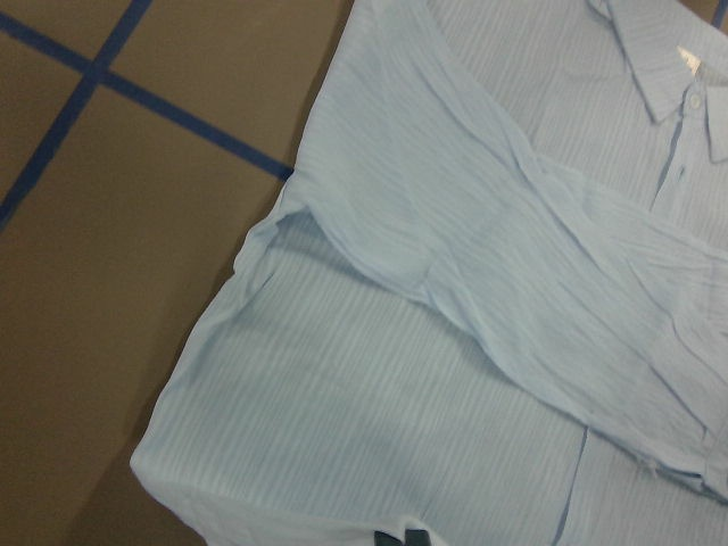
1. What is the depth value of the surface at [611, 129]? Use inches.
16.8 inches
2. is the surface at [609, 352] more distant from the lens than the surface at [52, 437]
Write 1 for yes and 0 for no.
1
3. At what distance from the camera does the surface at [248, 325] appear? Use inches.
12.6 inches
4. At what distance from the camera does the surface at [561, 462] appear? Use inches.
14.2 inches
5. Give me the direct distance from the surface at [52, 437] to the surface at [356, 172]. Use inches.
9.3 inches
6. How far does the surface at [278, 68] lie from the point of view of this shot? Use inches.
14.1 inches
